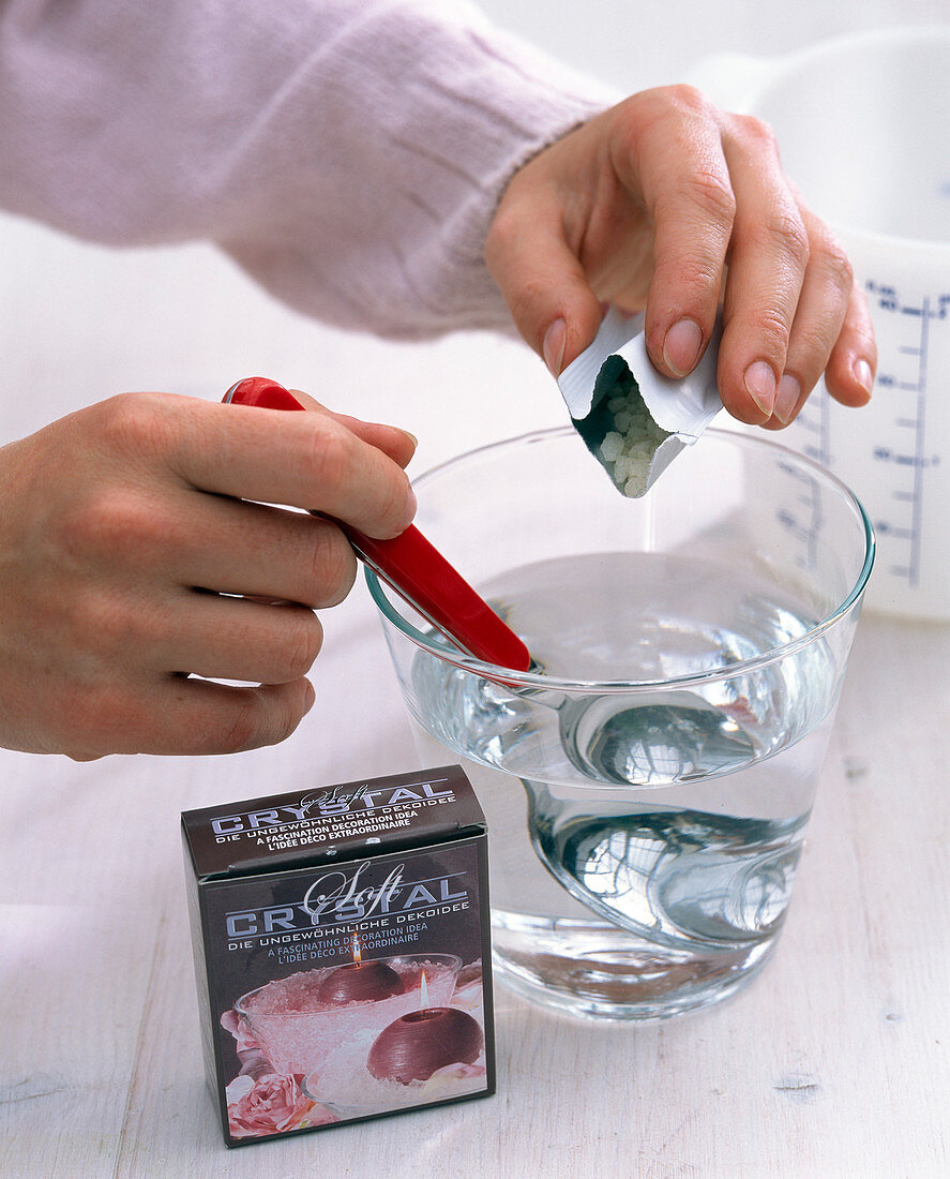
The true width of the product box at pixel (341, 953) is 8 cm.
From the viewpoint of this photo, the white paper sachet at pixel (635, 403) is 60 cm away.
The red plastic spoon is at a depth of 57 cm.
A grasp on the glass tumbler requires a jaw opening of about 12 cm.
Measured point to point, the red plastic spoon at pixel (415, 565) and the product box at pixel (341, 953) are 11 cm apart.
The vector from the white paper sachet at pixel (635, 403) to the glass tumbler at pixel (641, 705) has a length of 9 cm.
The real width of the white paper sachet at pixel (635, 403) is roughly 5 cm.
